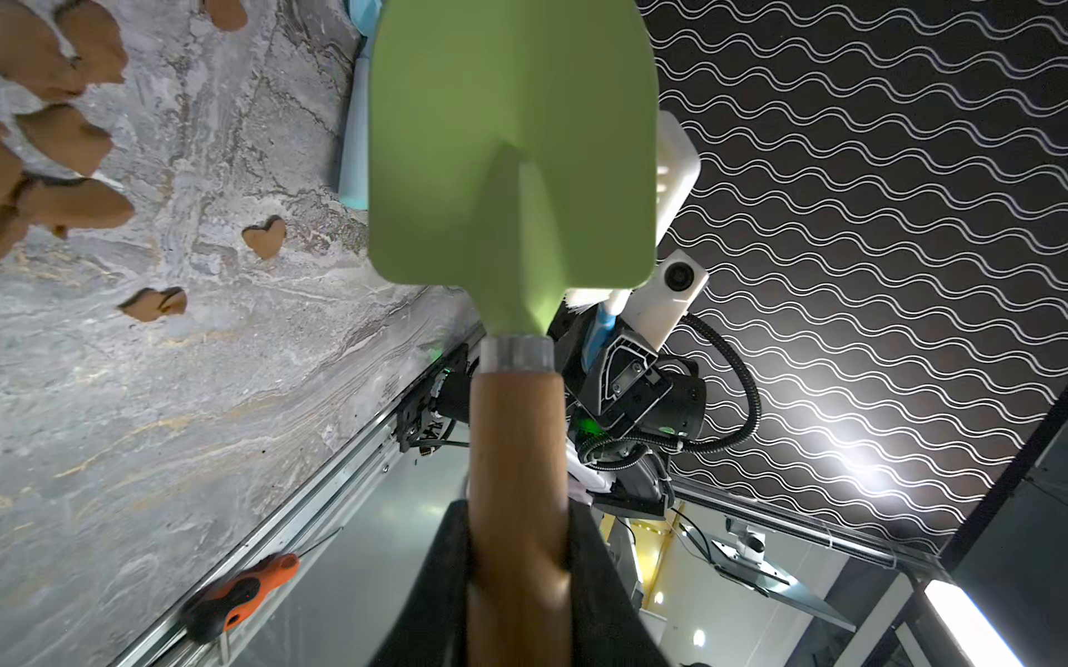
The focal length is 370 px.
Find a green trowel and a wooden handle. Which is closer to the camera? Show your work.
Green trowel: pixel (513, 95), depth ≈ 9.4 cm
Wooden handle: pixel (520, 580), depth ≈ 6.9 cm
Depths: 6.9 < 9.4
Answer: wooden handle
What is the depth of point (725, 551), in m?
0.80
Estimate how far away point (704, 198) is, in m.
0.66
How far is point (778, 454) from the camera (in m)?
0.76
